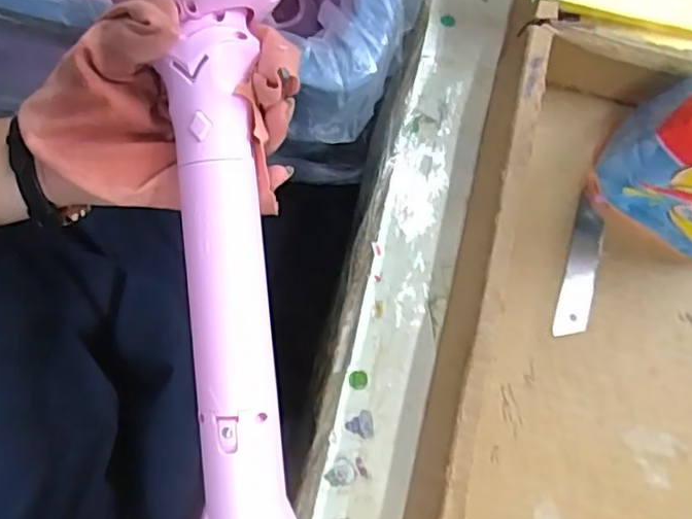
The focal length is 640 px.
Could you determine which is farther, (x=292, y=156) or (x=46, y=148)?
(x=292, y=156)

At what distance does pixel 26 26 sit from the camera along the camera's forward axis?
36.9 cm

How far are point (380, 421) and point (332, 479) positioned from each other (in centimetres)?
4.1

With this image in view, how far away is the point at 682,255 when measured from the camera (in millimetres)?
426

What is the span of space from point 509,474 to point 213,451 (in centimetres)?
17.3

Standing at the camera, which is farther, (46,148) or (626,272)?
(626,272)

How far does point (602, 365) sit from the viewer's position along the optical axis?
1.330 ft

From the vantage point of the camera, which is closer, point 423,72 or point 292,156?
point 423,72

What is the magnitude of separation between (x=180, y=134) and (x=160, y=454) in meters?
0.224

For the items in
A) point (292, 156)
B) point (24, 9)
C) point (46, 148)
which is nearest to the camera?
point (46, 148)

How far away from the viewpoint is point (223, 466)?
0.952ft

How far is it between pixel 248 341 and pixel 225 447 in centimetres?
4.7

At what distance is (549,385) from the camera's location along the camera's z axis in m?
0.395

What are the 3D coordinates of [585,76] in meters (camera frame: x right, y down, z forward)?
(0.140, -0.114, 0.417)

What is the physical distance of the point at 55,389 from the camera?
392mm

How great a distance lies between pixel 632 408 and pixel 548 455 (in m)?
0.056

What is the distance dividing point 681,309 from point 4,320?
39.9 centimetres

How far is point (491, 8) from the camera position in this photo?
0.439 m

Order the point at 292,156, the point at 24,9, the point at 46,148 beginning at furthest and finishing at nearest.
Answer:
the point at 292,156 > the point at 24,9 > the point at 46,148

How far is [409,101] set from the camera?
0.419m

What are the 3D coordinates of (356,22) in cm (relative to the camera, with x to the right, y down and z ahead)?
(0.5, -14.9, 39.4)

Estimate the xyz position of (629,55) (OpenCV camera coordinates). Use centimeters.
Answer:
(15.6, -11.9, 39.2)

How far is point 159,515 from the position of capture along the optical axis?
408mm
